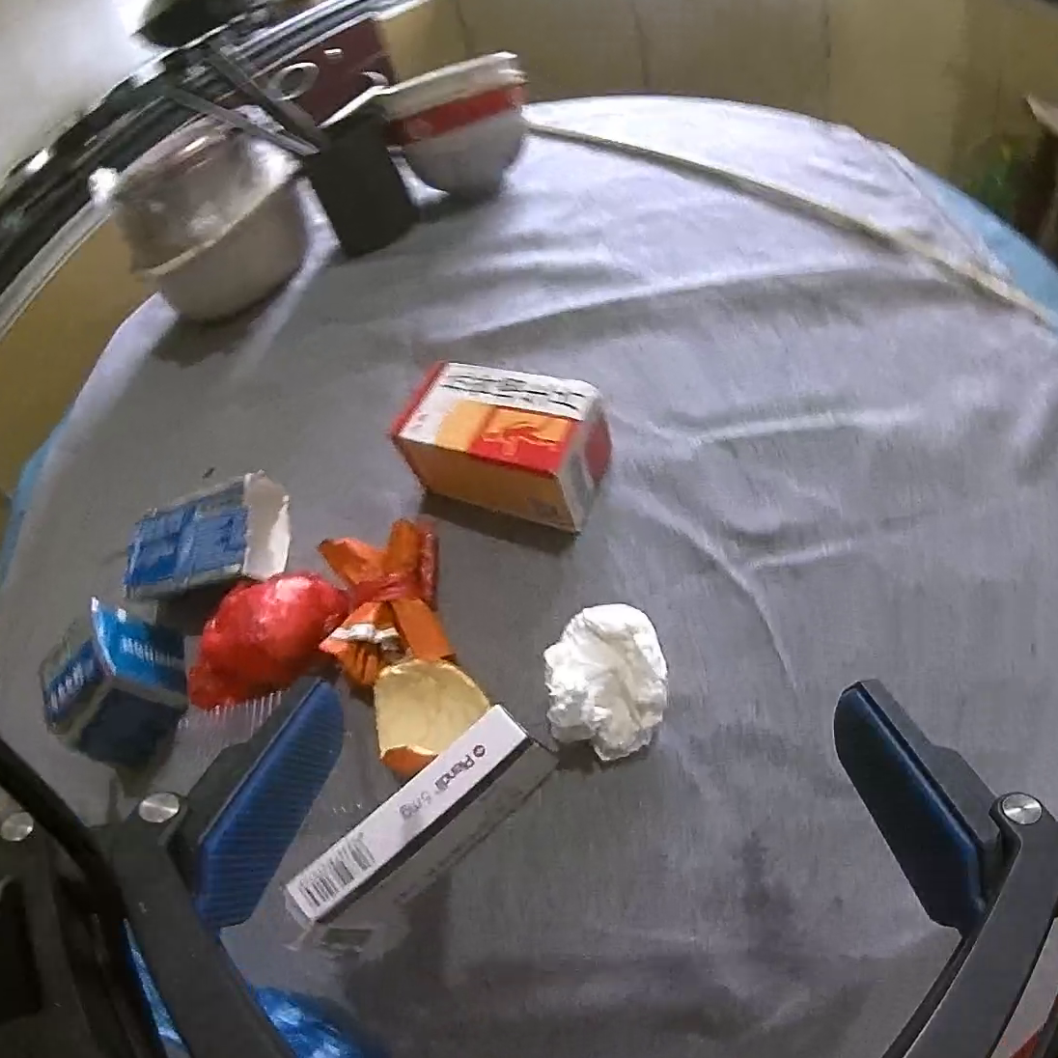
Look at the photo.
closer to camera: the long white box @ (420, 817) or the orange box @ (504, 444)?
the long white box
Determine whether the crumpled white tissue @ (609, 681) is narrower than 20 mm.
no
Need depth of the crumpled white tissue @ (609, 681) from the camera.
19.5 cm
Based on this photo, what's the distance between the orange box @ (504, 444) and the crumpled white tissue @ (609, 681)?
10.0 cm
